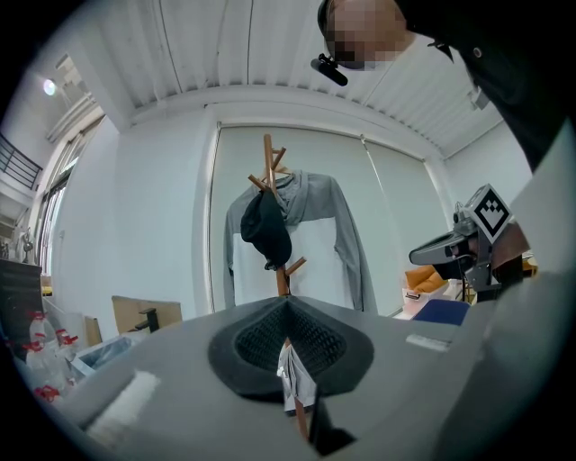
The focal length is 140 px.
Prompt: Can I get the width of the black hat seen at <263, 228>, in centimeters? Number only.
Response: 11.8

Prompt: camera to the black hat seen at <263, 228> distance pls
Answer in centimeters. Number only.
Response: 34.0

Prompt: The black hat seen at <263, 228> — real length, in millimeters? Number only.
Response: 222

